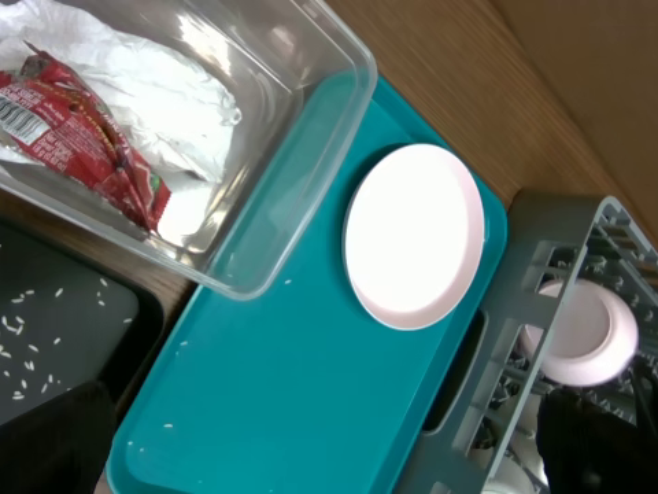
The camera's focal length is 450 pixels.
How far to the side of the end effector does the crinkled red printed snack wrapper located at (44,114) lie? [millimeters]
157 left

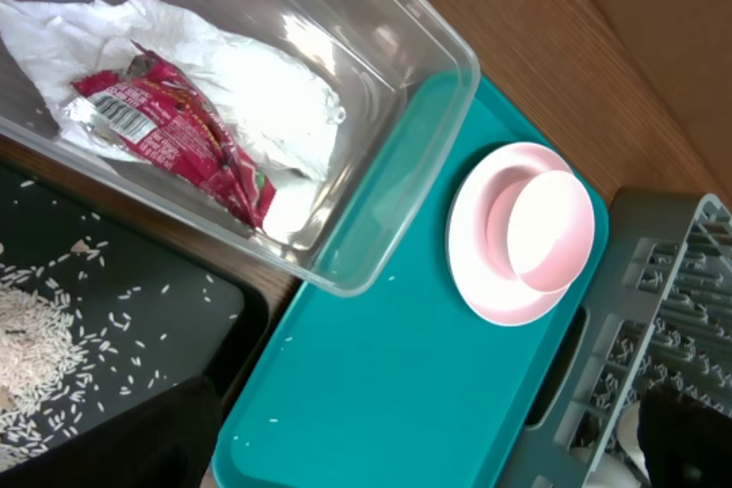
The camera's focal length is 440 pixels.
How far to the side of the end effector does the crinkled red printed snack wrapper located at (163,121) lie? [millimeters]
154 left

